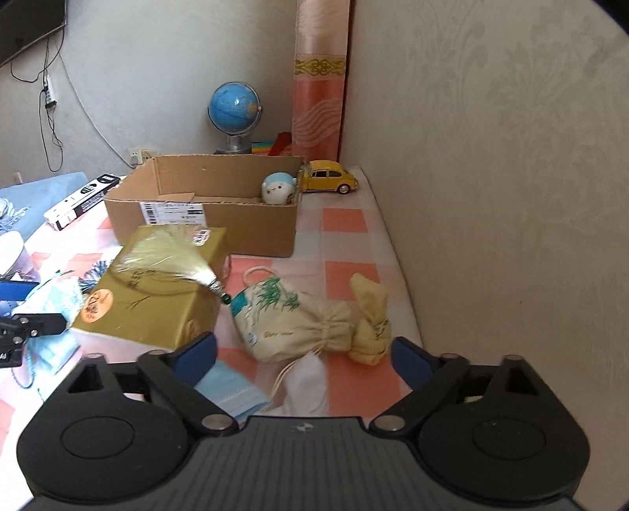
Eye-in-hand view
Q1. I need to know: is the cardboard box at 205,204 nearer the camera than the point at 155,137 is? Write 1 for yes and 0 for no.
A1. 1

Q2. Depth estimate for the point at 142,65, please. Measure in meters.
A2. 0.905 meters

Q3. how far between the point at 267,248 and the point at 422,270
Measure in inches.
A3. 6.2 inches

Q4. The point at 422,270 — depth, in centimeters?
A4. 26.1 centimeters

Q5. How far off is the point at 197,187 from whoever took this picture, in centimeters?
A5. 39.6 centimeters

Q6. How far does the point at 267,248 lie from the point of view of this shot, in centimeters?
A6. 30.4 centimeters

